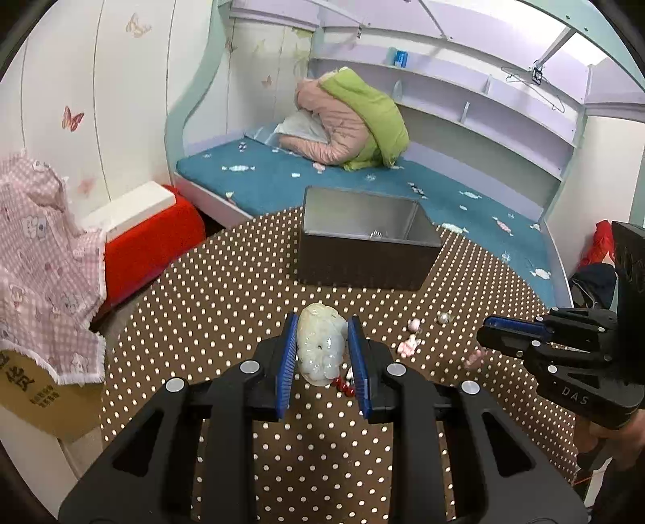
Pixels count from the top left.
how far away is the spot at (440, 110) from the camera in this shot
Roughly is fine.
Answer:
121 cm
how far away is the spot at (501, 292) from the camera in this shot
Roughly is fine.
Answer:
29 cm
how far away is the spot at (292, 344) from the camera in this shot
Roughly is fine.
Answer:
10 cm
how far away is the spot at (489, 422) from the camera in this shot
Roughly is fine.
Answer:
5 cm
how far away is the spot at (489, 136) from the camera in this shot
Roughly is fine.
Answer:
108 cm
